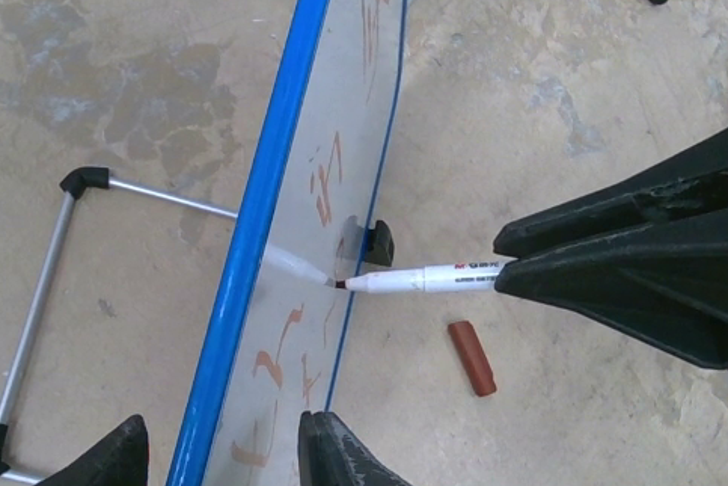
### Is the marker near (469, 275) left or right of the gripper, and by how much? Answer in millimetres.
77 to the right

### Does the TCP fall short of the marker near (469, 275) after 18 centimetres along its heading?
No.

